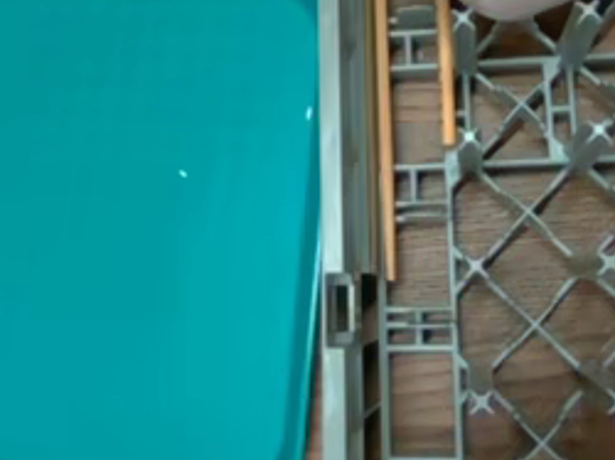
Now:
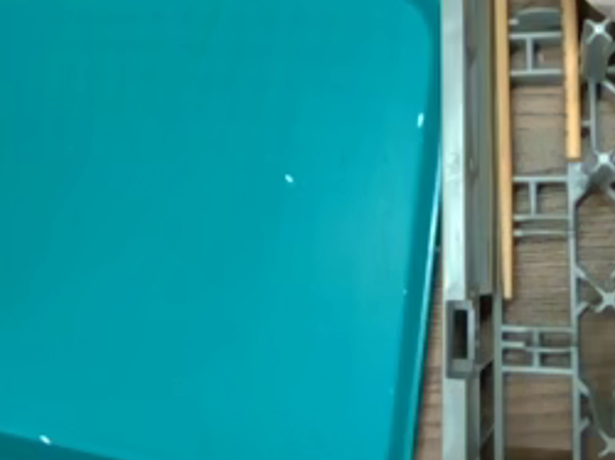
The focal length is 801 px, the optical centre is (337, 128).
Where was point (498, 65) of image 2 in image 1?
[378, 60]
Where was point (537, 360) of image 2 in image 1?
[420, 338]
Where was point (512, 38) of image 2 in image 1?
[392, 35]
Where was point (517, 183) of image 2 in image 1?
[399, 171]
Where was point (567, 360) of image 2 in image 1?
[447, 337]
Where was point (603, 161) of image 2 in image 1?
[469, 141]
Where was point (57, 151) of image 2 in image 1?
out of view
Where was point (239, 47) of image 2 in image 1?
[133, 50]
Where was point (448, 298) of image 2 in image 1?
[327, 273]
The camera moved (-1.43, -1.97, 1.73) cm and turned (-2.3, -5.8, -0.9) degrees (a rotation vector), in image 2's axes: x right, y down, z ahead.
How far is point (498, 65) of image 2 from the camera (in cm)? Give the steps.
In image 1: (378, 60)
Lens distortion: small
Without the rotation = (378, 60) rotated by (2.3, 5.8, 0.9) degrees = (462, 28)
Shift in y = 28 - 65 = -37 px
Pixels from centre = 28 - 128 = -100 px
Depth = (focal length × move down - pixels from centre × move ahead) / shift = (801 × (-1.97) - (-100) × 1.73) / (-37) = (-1577.97 - (-173)) / (-37) = -1404.97 / (-37) = 38.0 cm
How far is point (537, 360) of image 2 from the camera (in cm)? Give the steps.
In image 1: (420, 338)
Lens distortion: small
Without the rotation = (420, 338) rotated by (2.3, 5.8, 0.9) degrees = (499, 309)
Shift in y = 309 - 360 = -51 px
Pixels from centre = 309 - 128 = 181 px
Depth = (focal length × move down - pixels from centre × move ahead) / shift = (801 × (-1.97) - 181 × 1.73) / (-51) = (-1577.97 - 313.13) / (-51) = -1891.1 / (-51) = 37.1 cm
